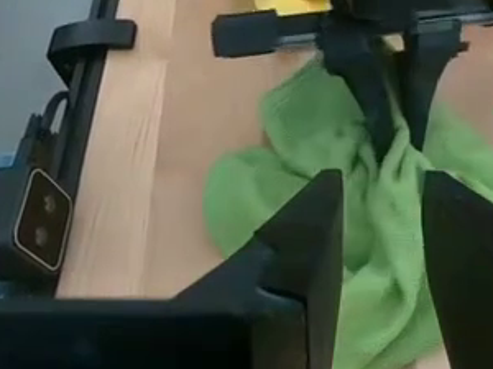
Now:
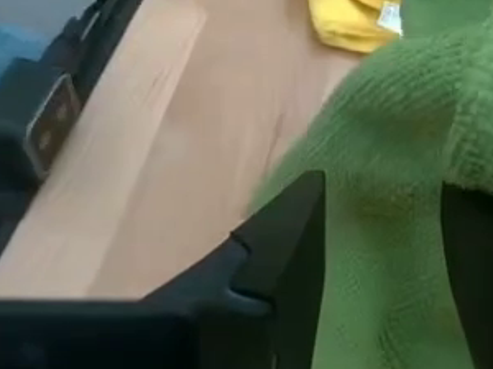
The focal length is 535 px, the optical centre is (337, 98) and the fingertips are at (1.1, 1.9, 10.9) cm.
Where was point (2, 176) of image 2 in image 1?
[19, 282]
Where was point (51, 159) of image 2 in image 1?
[59, 250]
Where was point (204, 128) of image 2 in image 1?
[194, 167]
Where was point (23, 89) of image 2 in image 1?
out of view
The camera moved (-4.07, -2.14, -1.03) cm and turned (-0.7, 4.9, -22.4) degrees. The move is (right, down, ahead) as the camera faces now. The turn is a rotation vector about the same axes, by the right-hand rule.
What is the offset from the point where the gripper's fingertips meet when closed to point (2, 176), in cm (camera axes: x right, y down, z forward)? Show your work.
Same point in image 1: (19, 282)
Lens distortion: small
Corrected for the turn = (19, 282) rotated by (0.7, -4.9, 22.4) degrees = (-93, 134)
Disparity in x = -93 - 2 = -95 px
Pixels from centre = -93 - 337 = -430 px
Depth = (focal length × move right - pixels from centre × move ahead) / disparity = (535 × (-4.07) - (-430) × (-1.03)) / (-95) = (-2177.45 - 442.9) / (-95) = -2620.35 / (-95) = 27.6 cm
Right of the camera ≈ -17.5 cm
Down from the camera ≈ 4.1 cm
From the fingertips = (right, down, depth) - fingertips = (-17.5, 4.1, 27.6) - (1.1, 1.9, 10.9) = (-18.6, 2.2, 16.7) cm
Is that point where the fingertips would close? no
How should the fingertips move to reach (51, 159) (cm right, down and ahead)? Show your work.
Same point in image 1: (59, 250)
Lens distortion: small
Corrected for the turn = (59, 250) rotated by (0.7, -4.9, 22.4) degrees = (-39, 119)
Disparity in x = -39 - 51 = -90 px
Pixels from centre = -39 - 337 = -376 px
Depth = (focal length × move right - pixels from centre × move ahead) / disparity = (535 × (-4.07) - (-376) × (-1.03)) / (-90) = (-2177.45 - 387.28) / (-90) = -2564.73 / (-90) = 28.5 cm
Right of the camera = (x - centre x) × depth / focal length = (51 - 337) × 28.5 / 535 = -15.2 cm
Down from the camera = (y - centre y) × depth / focal length = (159 - 98) × 28.5 / 535 = 3.2 cm
From the fingertips = (right, down, depth) - fingertips = (-15.2, 3.2, 28.5) - (1.1, 1.9, 10.9) = (-16.3, 1.3, 17.6) cm
Is that point where the fingertips would close? no
